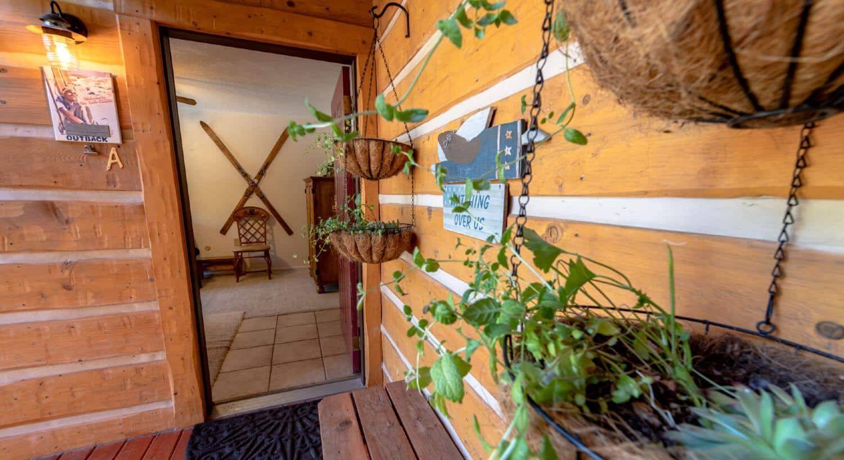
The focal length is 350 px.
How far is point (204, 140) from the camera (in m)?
4.193
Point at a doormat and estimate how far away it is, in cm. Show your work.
Location: (260, 436)
Opposite edges: (187, 445), (317, 429)
Apparent size = sqrt((317 - 187)^2 + (445 - 429)^2) = 131 px
True size: about 63.8 cm
Depth = focal length * true size / apparent size = 350 * 63.8 / 131 = 170.5 cm
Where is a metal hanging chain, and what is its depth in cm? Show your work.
Location: (786, 222)
Opposite edges: (763, 334), (810, 121)
Apparent size = sqrt((810 - 763)^2 + (334 - 121)^2) = 218 px
True size: about 34.8 cm
Depth = focal length * true size / apparent size = 350 * 34.8 / 218 = 55.9 cm
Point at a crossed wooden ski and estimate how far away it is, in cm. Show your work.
Location: (249, 178)
Opposite edges: (204, 121), (288, 234)
Apparent size = sqrt((288 - 204)^2 + (234 - 121)^2) = 141 px
True size: about 174.9 cm
Depth = focal length * true size / apparent size = 350 * 174.9 / 141 = 434.1 cm
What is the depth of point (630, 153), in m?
0.698
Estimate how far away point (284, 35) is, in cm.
167.6
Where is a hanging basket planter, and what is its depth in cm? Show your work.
Location: (372, 243)
Opposite edges: (331, 245), (412, 240)
Apparent size = sqrt((412 - 331)^2 + (245 - 240)^2) = 81 px
True size: about 31.0 cm
Depth = focal length * true size / apparent size = 350 * 31.0 / 81 = 134.0 cm
